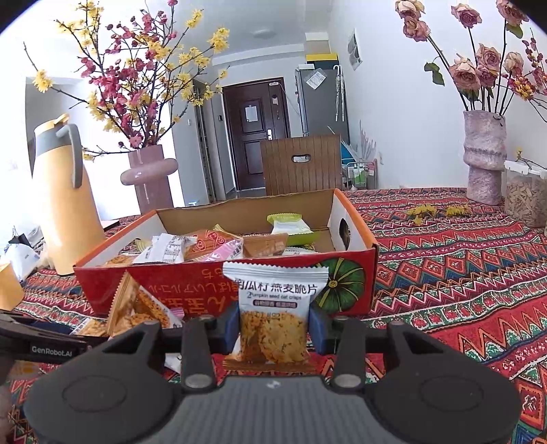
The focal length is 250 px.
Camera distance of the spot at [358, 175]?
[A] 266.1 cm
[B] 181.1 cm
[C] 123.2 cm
B

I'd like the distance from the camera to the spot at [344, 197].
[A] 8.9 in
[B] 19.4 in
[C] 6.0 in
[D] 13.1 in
D

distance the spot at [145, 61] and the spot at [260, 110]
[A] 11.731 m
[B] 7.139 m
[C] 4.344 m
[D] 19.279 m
C

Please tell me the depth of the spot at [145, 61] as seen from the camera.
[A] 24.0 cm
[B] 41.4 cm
B

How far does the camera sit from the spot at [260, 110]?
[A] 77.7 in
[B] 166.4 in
B

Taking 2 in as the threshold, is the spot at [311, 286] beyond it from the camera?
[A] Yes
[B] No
A

